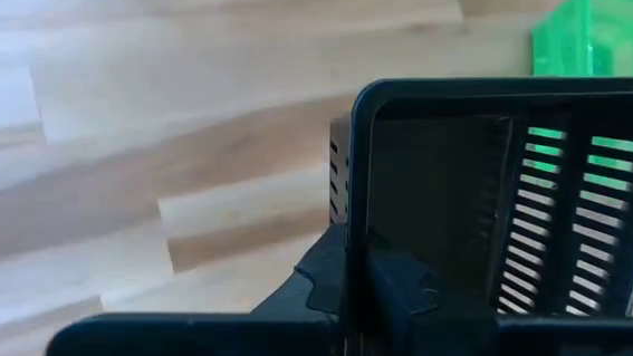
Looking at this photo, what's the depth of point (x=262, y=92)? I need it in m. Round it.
0.23 meters

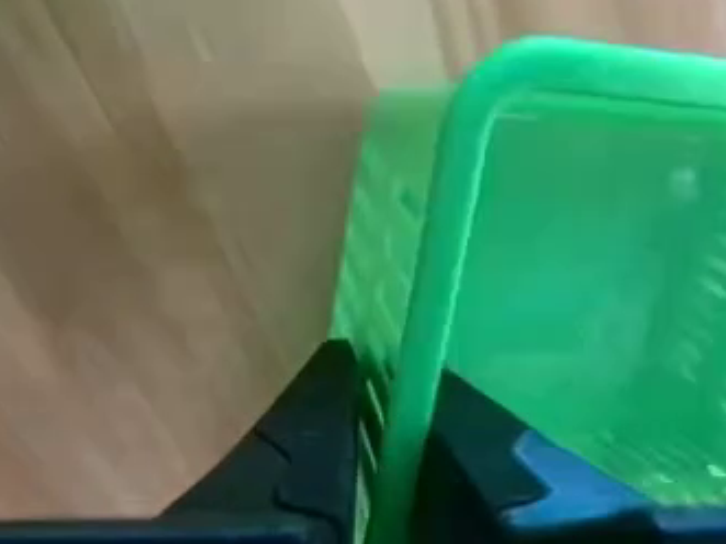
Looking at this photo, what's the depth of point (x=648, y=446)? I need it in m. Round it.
0.19 meters

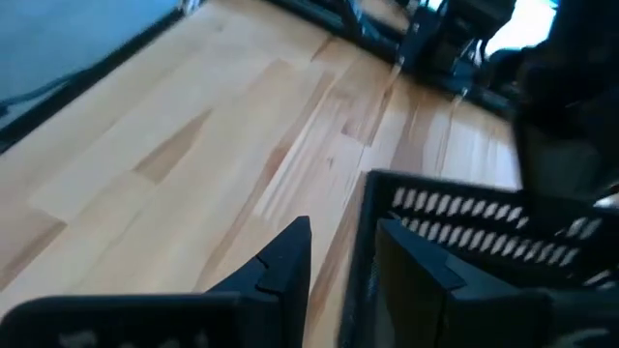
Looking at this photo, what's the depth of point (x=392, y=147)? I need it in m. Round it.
0.42 meters

